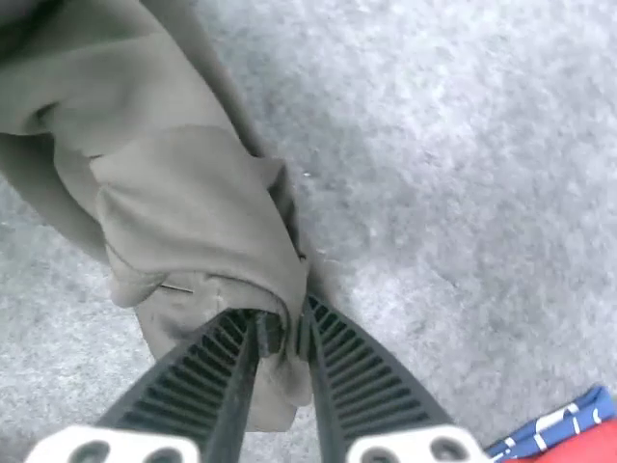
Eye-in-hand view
Please estimate how far the spot at pixel 309,17 lies from the spot at pixel 322,143. [mm] Tell me briefly. About 62 millimetres, straight-line.
How far is the spot at pixel 524,373 from where the picture was taken? [mm] Tell me briefly. Close to 285 millimetres.
what depth is the spot at pixel 334,76 at
[mm] Tell me briefly. Around 228 millimetres.
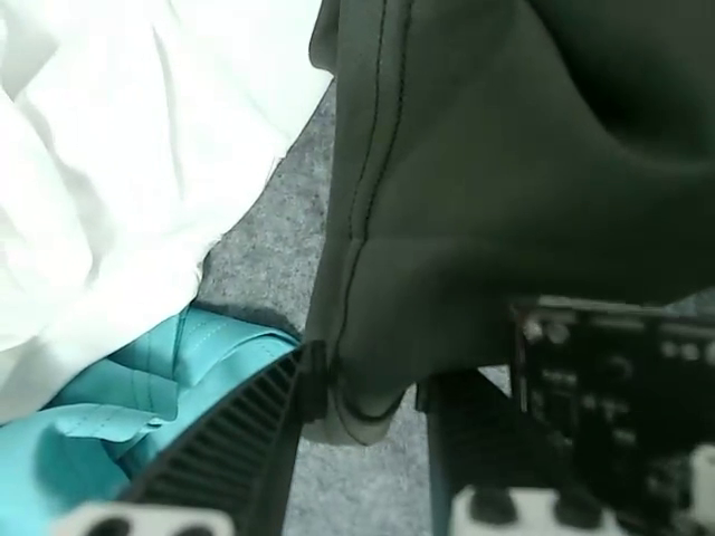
Please estimate how far the teal shirt at 145,379 lies from the white shirt at 134,168. [mm] Tell me briefly. About 74 millimetres, straight-line.
How far is the teal shirt at 145,379 from where the picture was taken? [mm] Tell me briefly. Close to 181 millimetres.
what depth is the spot at pixel 284,290 at
[mm] Tell me briefly. Around 178 millimetres.
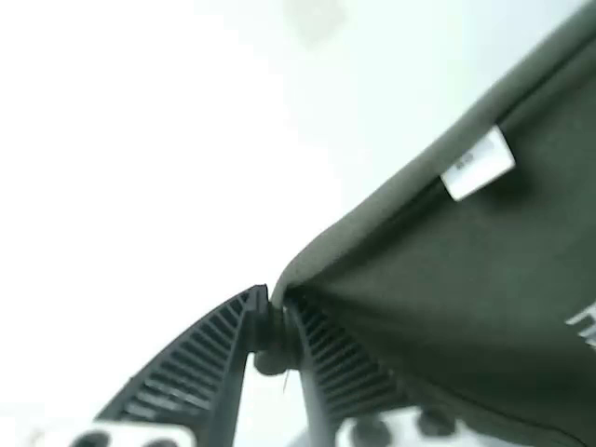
Please estimate how far the spot at pixel 169,418 lies from the spot at pixel 188,408. [mm] Tell me briefly. About 4 millimetres, straight-line.
How far is the spot at pixel 190,407 from where the picture was taken? [mm] Tell me briefly. Close to 86 millimetres.
what depth is the spot at pixel 169,418 at
[mm] Tell me briefly. Around 82 millimetres.
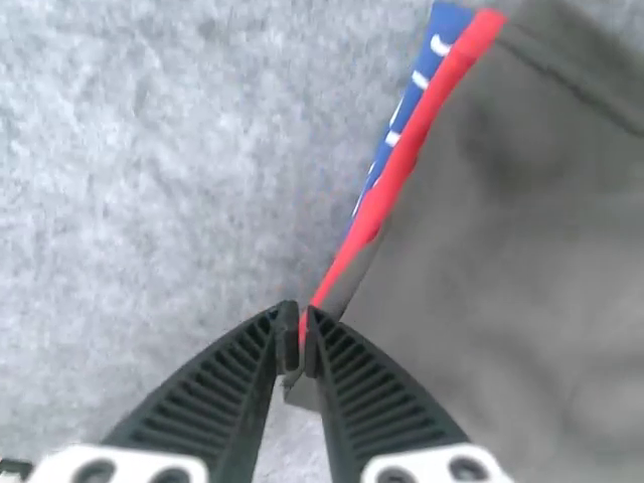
Please estimate how far the spot at pixel 313,95 lies from the spot at pixel 619,32. [mm] Tell me briefly. About 127 millimetres, straight-line.
How far is the spot at pixel 78,173 from where the picture was taken? [mm] Tell me briefly. Close to 203 millimetres.
what depth is the spot at pixel 250,192 at
[mm] Tell me briefly. Around 208 millimetres.
